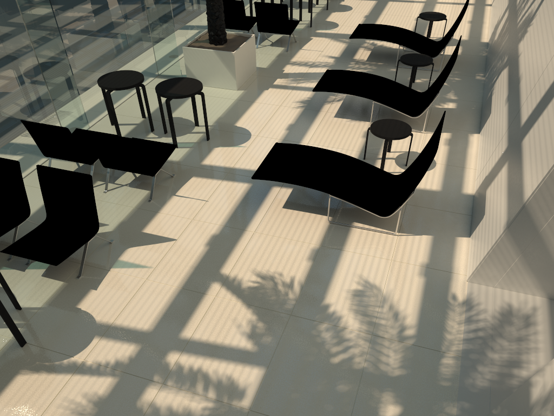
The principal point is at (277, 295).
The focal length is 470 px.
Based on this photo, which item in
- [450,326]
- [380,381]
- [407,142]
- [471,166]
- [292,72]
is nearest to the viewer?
[380,381]

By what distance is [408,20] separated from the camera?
36.9 feet

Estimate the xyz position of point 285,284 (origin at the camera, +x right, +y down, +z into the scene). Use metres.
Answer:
(0.09, -0.12, 5.02)

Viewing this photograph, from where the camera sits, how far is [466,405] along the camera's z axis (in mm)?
3972

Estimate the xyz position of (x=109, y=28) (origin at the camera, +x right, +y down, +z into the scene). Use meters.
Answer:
(-2.67, -4.25, 7.52)

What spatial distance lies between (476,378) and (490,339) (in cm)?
51

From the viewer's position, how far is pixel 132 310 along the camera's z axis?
15.7 ft

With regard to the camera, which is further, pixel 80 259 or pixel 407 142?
pixel 407 142

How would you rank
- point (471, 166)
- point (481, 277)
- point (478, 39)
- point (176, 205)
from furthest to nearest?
1. point (478, 39)
2. point (471, 166)
3. point (176, 205)
4. point (481, 277)

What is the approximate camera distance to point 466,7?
8.19m

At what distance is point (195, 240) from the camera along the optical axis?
18.3ft

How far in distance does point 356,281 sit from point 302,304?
26.5 inches

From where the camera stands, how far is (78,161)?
245 inches

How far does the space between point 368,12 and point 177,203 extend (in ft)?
29.2

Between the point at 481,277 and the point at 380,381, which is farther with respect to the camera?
the point at 481,277

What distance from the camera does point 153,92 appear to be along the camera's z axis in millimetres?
8554

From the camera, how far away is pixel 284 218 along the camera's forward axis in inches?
230

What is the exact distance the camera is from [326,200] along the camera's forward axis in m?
6.09

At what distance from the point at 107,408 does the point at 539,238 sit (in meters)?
4.17

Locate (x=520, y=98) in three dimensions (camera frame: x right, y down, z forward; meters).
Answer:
(2.96, -2.39, 5.73)

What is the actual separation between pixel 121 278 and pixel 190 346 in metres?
1.29

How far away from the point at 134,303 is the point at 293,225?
2.10 metres

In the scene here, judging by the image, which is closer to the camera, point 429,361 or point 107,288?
point 429,361
